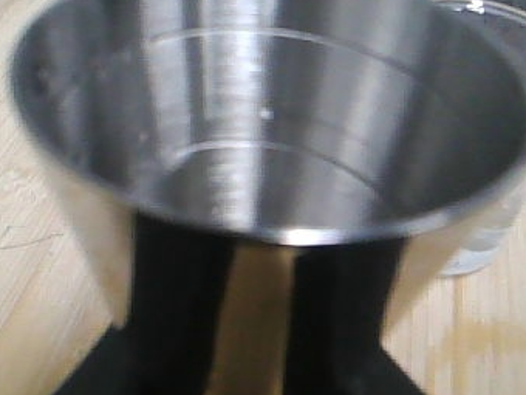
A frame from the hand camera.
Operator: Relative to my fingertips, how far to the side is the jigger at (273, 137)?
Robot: Measured sideways from the fingers, the position of the jigger at (273, 137) is 0.4 cm right.
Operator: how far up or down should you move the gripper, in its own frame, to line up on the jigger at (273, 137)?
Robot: In the wrist view, the vertical jog that puts the tool tip in line with the jigger at (273, 137) is 3.8 cm up.
